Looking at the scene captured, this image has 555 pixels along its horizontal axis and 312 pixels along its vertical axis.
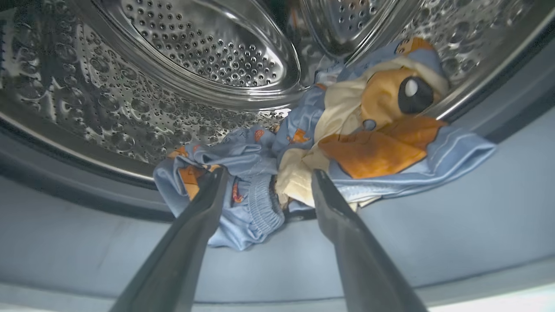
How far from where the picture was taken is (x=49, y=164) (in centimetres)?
12.7

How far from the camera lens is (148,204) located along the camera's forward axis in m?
0.158

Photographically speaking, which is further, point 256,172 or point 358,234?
point 256,172

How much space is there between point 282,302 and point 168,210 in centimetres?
10.4

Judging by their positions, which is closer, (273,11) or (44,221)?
(44,221)

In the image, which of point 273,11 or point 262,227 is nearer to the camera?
point 262,227

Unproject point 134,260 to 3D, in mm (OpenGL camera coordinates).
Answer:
(-93, -71, -134)

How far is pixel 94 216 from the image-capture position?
0.437ft

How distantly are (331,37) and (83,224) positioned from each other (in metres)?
0.375

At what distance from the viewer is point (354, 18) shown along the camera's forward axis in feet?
1.023

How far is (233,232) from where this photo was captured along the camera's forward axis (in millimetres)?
148

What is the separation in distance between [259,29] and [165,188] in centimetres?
28.6

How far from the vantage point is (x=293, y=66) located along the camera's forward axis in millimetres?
377

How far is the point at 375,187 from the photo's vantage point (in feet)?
0.437

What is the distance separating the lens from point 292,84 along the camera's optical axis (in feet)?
1.283

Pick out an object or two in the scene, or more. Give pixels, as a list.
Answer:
- clothes (372, 147)
- grey rubber ring (455, 225)
- steel drum (204, 47)

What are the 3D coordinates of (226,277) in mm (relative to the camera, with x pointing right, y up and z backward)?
(-34, -85, -140)

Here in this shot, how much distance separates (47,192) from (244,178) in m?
0.123
